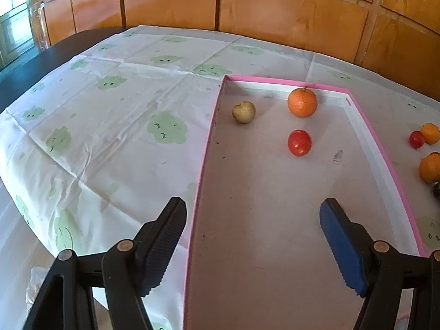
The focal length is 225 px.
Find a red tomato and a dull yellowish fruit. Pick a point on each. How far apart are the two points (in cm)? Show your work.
Red tomato: pixel (299, 143), depth ≈ 22.6 cm
Dull yellowish fruit: pixel (243, 111), depth ≈ 25.4 cm
Gap in the image plane ≈ 6.7 cm
Depth gap = 25.4 - 22.6 = 2.8 cm
Total distance = √(gap in the image plane² + depth gap²) = √(6.7² + 2.8²) = 7.3 cm
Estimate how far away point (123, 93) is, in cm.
30.4
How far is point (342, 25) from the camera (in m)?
0.448
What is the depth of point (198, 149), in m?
0.237
